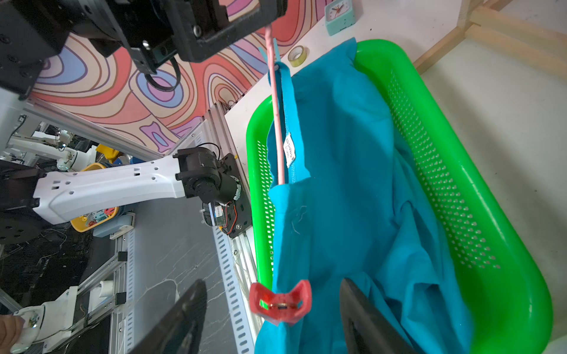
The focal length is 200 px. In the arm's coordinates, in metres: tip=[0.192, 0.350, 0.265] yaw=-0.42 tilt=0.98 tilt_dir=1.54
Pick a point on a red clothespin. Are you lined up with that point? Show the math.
Red clothespin: at (280, 303)
Spot straight below the gripper: (305, 287)
Gap right in the image ≈ -0.016 m
Gap up in the image ≈ -0.009 m
Image right, in the arm's axes = (cos(yaw), sin(yaw)) = (cos(-0.42), sin(-0.42)) = (0.913, -0.408)
Image up, in the arm's axes = (-sin(yaw), cos(yaw)) = (0.408, 0.913)
Move = gap right · image right + gap up · image up = -0.016 · (0.913, -0.408) + (-0.009) · (0.408, 0.913) = (-0.018, -0.002) m
Goal = tip + move = (0.192, 0.350) + (-0.018, -0.002) = (0.174, 0.348) m
Distance to move = √((-0.018)² + (-0.002)²) = 0.018 m
Lined up (within 0.02 m)? 0.018 < 0.02, so yes
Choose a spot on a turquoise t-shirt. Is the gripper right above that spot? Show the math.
Turquoise t-shirt: at (352, 184)
Spot straight below the gripper: (305, 287)
Gap right in the image ≈ 0.015 m
Gap up in the image ≈ 0.116 m
Image right, in the arm's axes = (cos(yaw), sin(yaw)) = (cos(-0.42), sin(-0.42)) = (0.913, -0.408)
Image up, in the arm's axes = (-sin(yaw), cos(yaw)) = (0.408, 0.913)
Move = gap right · image right + gap up · image up = 0.015 · (0.913, -0.408) + 0.116 · (0.408, 0.913) = (0.061, 0.100) m
Goal = tip + move = (0.192, 0.350) + (0.061, 0.100) = (0.253, 0.450) m
Distance to move = √(0.061² + 0.100²) = 0.117 m
Lined up (within 0.02 m)? 0.117 ≥ 0.02, so no
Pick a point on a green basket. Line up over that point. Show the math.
Green basket: at (490, 214)
Spot straight below the gripper: (305, 287)
Gap right in the image ≈ 0.131 m
Gap up in the image ≈ 0.053 m
Image right, in the arm's axes = (cos(yaw), sin(yaw)) = (cos(-0.42), sin(-0.42)) = (0.913, -0.408)
Image up, in the arm's axes = (-sin(yaw), cos(yaw)) = (0.408, 0.913)
Move = gap right · image right + gap up · image up = 0.131 · (0.913, -0.408) + 0.053 · (0.408, 0.913) = (0.141, -0.005) m
Goal = tip + move = (0.192, 0.350) + (0.141, -0.005) = (0.333, 0.345) m
Distance to move = √(0.141² + (-0.005)²) = 0.141 m
Lined up before moving (within 0.02 m)? 0.141 ≥ 0.02, so no
